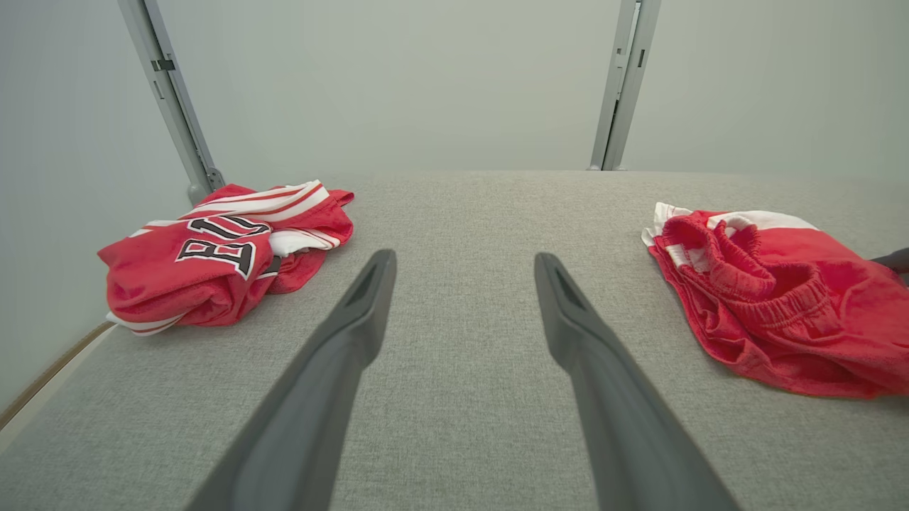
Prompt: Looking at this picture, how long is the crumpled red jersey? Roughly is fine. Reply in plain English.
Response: The length of the crumpled red jersey is about 25 cm.

